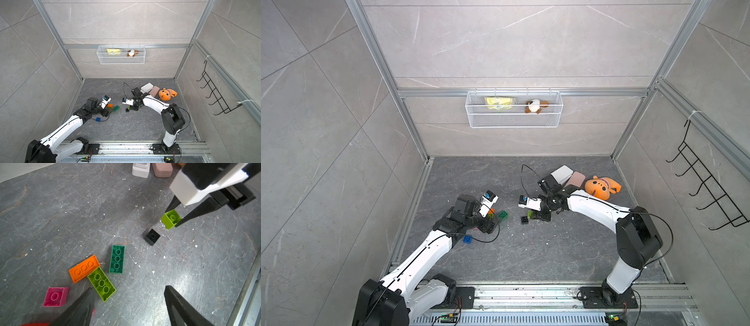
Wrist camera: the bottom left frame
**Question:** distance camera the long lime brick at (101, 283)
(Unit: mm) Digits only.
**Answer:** 204

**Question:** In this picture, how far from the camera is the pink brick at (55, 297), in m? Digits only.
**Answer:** 0.19

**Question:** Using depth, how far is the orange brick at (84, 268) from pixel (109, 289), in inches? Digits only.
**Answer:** 3

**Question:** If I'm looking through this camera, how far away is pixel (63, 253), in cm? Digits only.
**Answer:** 23

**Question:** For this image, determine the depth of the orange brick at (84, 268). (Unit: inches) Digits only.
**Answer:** 9

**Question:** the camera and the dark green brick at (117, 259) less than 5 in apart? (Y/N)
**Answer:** N

